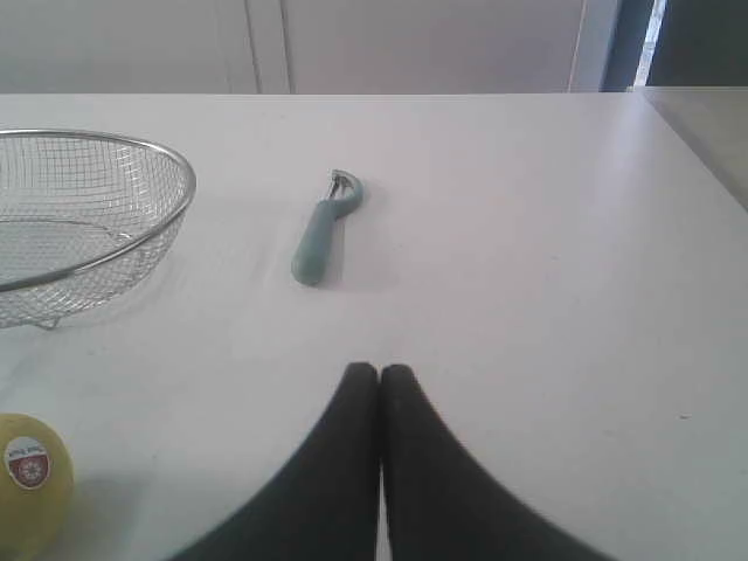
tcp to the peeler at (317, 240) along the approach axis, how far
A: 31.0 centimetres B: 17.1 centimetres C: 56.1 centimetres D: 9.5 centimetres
A
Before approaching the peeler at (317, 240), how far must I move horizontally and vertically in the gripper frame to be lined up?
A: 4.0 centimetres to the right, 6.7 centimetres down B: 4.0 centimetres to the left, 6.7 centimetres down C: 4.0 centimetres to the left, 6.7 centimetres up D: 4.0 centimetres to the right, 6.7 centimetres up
B
